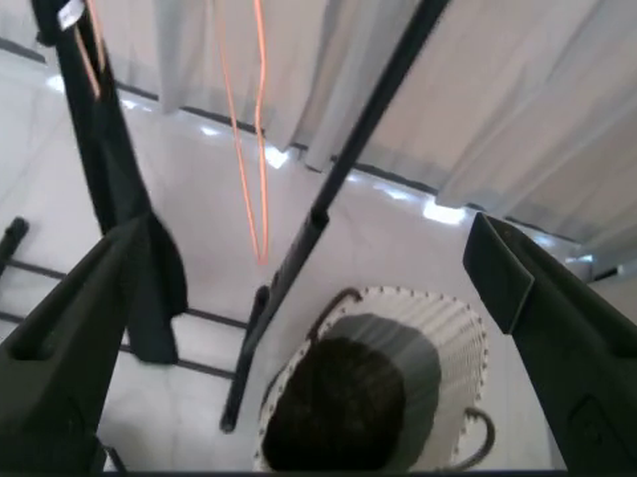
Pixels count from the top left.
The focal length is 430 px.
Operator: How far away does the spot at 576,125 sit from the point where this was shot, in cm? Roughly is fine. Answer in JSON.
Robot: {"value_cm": 127}
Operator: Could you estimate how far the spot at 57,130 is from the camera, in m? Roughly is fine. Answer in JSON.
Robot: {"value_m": 1.30}
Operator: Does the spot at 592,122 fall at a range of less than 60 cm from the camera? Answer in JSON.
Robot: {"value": false}
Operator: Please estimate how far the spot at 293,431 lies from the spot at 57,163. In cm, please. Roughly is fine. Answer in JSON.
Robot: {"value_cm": 105}
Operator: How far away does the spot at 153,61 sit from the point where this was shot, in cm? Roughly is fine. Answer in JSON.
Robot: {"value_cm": 135}
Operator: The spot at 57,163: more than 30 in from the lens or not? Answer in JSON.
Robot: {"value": true}
